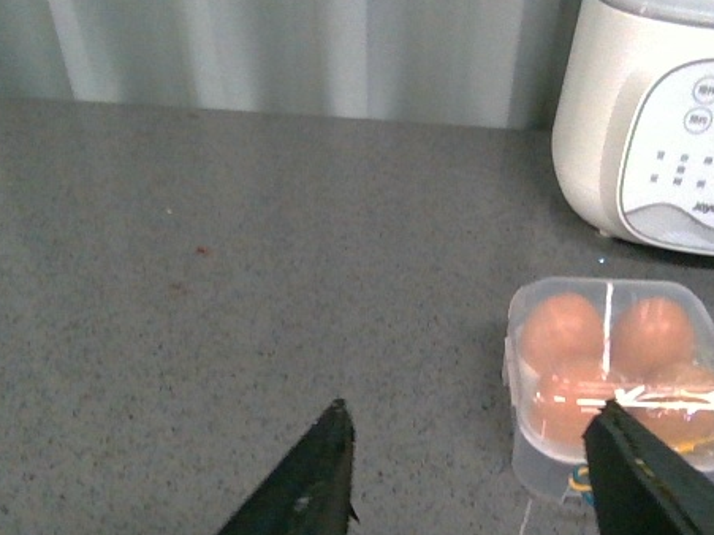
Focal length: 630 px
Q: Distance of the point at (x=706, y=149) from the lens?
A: 391 millimetres
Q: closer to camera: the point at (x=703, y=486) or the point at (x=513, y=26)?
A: the point at (x=703, y=486)
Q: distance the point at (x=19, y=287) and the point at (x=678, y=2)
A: 464 millimetres
